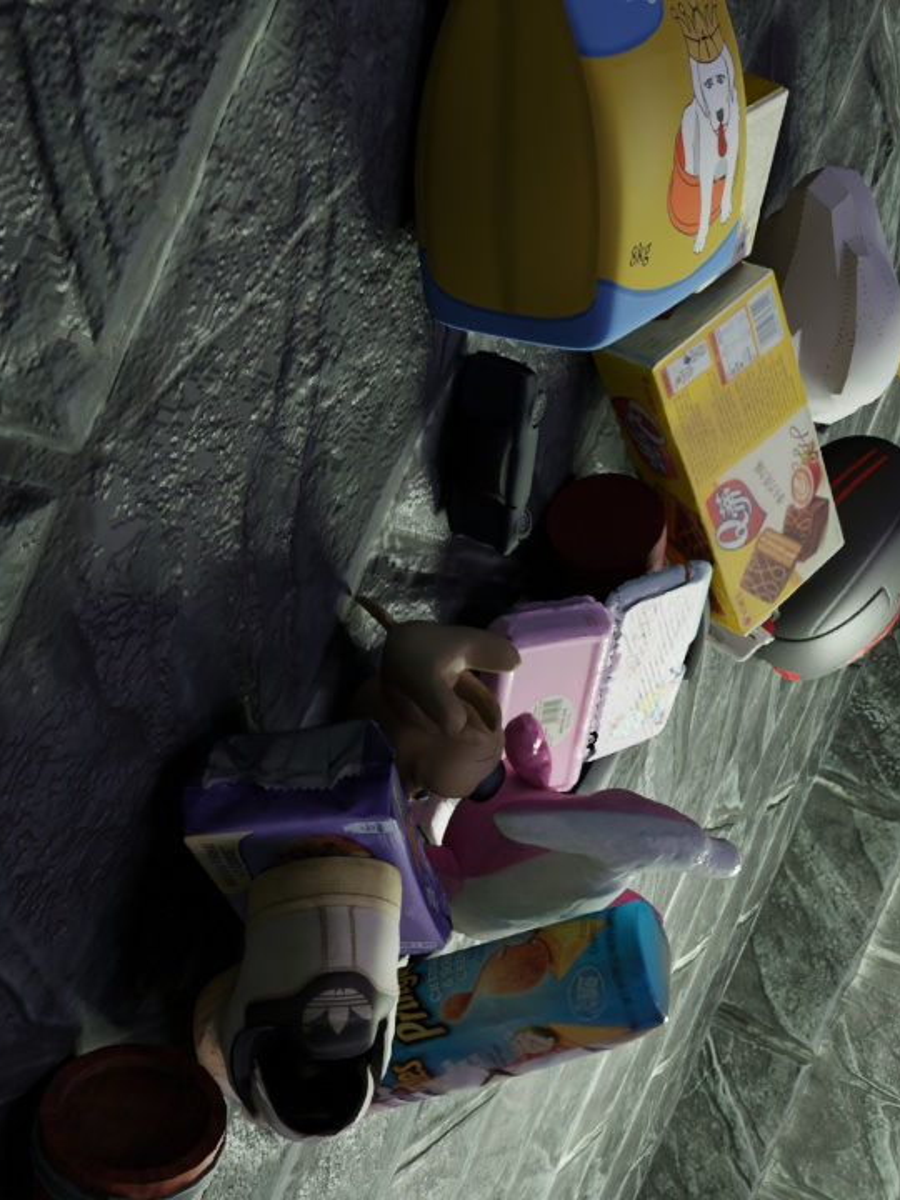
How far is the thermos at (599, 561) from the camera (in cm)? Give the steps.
Edge pixels: (547, 500), (703, 620)
True span across the view ≈ 13.3 cm
Span in the image = √((703 - 547)² + (620 - 500)²) = 197 px
Focal length ≈ 1530 px
Distance = focal length · true span / span in the image = 1530 · 13.3 / 197 = 103.3 cm
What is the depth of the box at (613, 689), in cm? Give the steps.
Edge pixels: (709, 564), (550, 785)
True span across the view ≈ 17.5 cm
Span in the image = √((709 - 550)² + (785 - 564)²) = 272 px
Distance = focal length · true span / span in the image = 1530 · 17.5 / 272 = 98.4 cm
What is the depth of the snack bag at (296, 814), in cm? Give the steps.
Edge pixels: (184, 842), (422, 842)
True span across the view ≈ 11.5 cm
Span in the image = 422 - 184 = 238 px
Distance = focal length · true span / span in the image = 1530 · 11.5 / 238 = 73.9 cm
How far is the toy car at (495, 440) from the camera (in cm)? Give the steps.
Edge pixels: (497, 353), (479, 544)
True span across the view ≈ 9.9 cm
Span in the image = √((497 - 479)² + (544 - 353)²) = 192 px
Distance = focal length · true span / span in the image = 1530 · 9.9 / 192 = 78.9 cm
